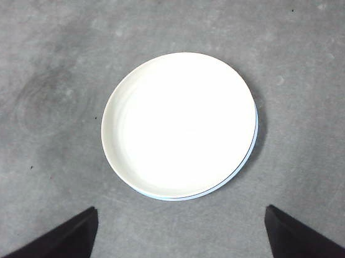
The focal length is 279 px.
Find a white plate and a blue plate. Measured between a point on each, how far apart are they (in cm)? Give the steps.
White plate: at (178, 124), depth ≈ 39.0 cm
Blue plate: at (254, 133), depth ≈ 33.6 cm
Difference across the image ≈ 9.4 cm
Depth difference = 39.0 − 33.6 = 5.4 cm
Straight-line distance = √(difference across the image² + depth difference²) = √(9.4² + 5.4²) = 10.8 cm
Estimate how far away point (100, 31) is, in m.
0.51
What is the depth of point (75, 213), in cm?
38.3
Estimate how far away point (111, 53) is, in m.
0.48
